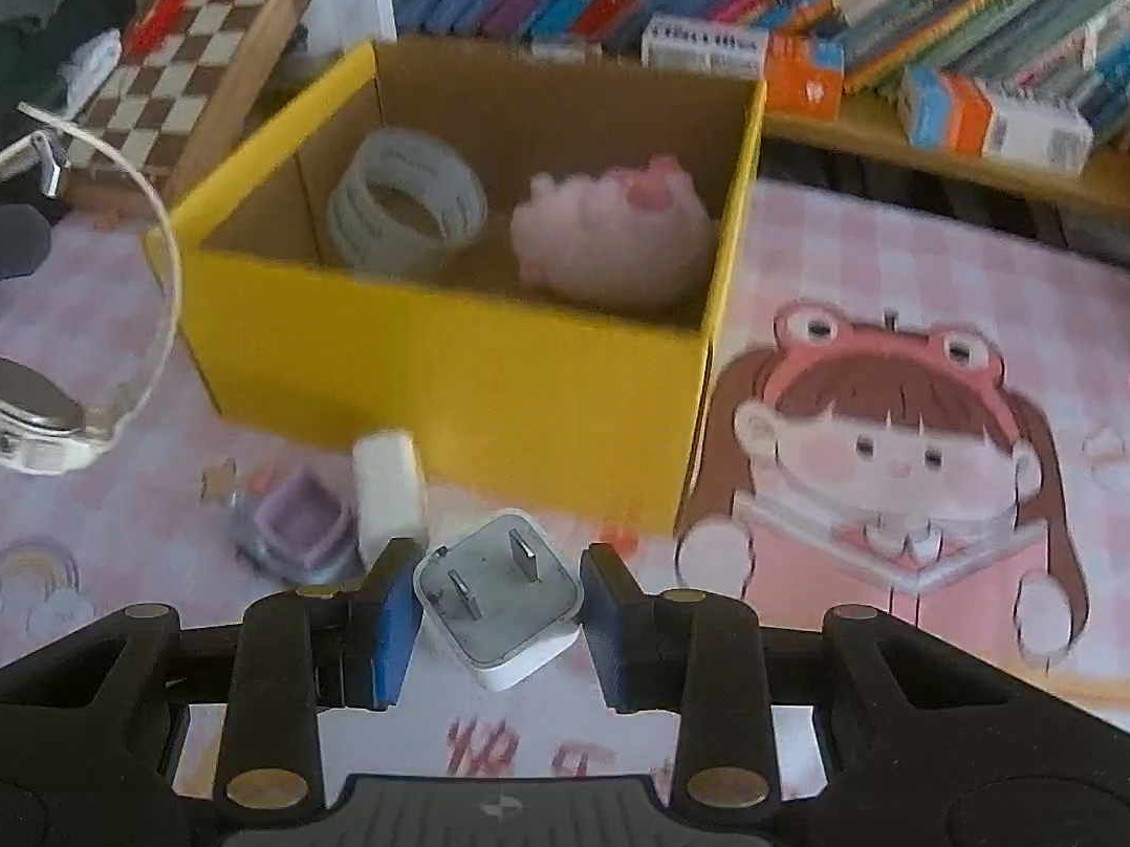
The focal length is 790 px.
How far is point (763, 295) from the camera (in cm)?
43.2
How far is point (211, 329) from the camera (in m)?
0.337
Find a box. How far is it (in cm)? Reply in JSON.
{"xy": [450, 349], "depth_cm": 28.6}
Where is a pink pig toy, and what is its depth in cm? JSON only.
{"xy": [612, 229], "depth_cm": 37.8}
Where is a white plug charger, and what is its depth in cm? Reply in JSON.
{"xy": [502, 601], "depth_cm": 12.8}
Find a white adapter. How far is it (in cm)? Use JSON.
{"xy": [389, 491], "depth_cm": 30.5}
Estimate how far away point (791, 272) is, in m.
0.446
